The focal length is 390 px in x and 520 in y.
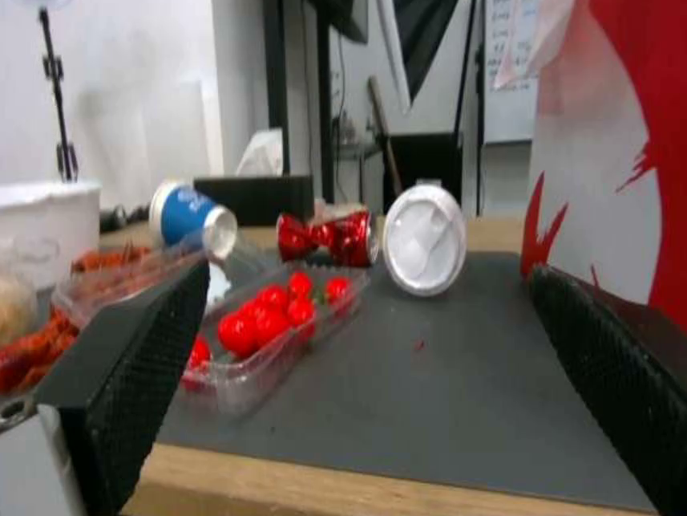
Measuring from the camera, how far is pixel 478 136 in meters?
2.396

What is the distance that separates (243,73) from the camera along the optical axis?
3.111 feet

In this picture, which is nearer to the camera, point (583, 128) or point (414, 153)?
point (583, 128)

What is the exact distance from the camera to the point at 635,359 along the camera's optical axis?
0.268ft

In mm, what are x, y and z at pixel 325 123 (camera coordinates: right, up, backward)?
(-69, 371, -1440)

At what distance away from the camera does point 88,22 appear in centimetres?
89.5

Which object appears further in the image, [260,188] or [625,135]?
[260,188]

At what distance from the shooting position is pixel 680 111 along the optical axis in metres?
0.201

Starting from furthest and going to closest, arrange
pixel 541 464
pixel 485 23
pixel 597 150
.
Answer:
pixel 485 23 → pixel 597 150 → pixel 541 464

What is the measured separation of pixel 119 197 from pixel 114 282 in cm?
72.8

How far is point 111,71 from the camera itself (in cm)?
90.6

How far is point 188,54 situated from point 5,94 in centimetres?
55.2

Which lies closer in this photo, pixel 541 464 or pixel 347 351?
pixel 541 464

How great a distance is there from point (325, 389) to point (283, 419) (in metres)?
0.037

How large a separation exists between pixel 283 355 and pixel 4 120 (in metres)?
1.165

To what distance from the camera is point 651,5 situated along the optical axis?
0.217 m

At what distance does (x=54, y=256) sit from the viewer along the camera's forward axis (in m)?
0.481

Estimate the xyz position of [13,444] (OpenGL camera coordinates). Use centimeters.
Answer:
(-5.3, -2.2, -6.0)

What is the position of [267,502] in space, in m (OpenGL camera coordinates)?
(-0.038, -0.091, -0.190)

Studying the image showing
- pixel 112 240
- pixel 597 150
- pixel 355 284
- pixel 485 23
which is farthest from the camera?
pixel 485 23

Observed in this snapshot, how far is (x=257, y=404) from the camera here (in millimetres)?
260

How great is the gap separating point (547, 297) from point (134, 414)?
0.109 m

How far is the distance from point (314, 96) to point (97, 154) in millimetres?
742
